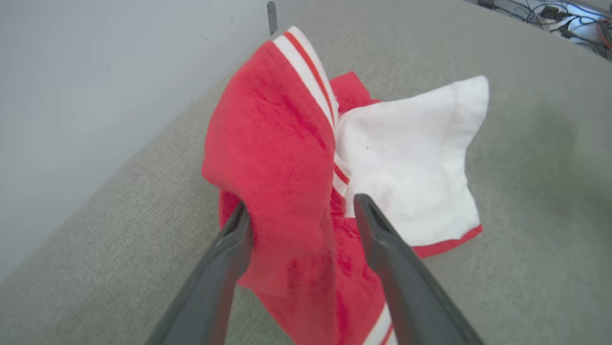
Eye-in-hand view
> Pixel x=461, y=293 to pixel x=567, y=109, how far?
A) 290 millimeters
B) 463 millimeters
A
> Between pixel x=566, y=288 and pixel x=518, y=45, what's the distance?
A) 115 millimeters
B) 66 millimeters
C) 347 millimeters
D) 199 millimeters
C
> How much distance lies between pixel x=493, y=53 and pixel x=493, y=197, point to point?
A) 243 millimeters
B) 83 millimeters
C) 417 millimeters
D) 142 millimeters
A
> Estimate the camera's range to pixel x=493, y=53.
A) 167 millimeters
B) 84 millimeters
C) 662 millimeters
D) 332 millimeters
D
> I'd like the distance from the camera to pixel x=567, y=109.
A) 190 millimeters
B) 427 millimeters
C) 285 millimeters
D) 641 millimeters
C
